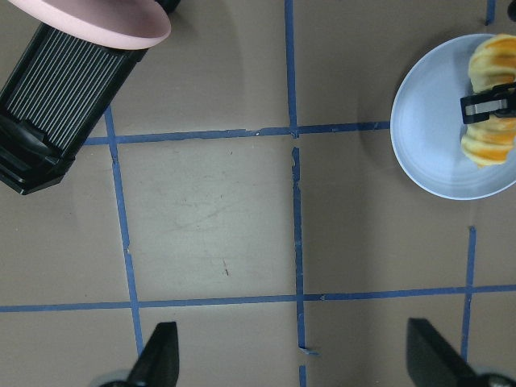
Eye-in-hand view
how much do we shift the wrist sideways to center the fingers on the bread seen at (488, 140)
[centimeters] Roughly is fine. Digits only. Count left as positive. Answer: -26
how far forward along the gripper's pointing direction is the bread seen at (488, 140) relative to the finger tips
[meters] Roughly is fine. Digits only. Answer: 0.29
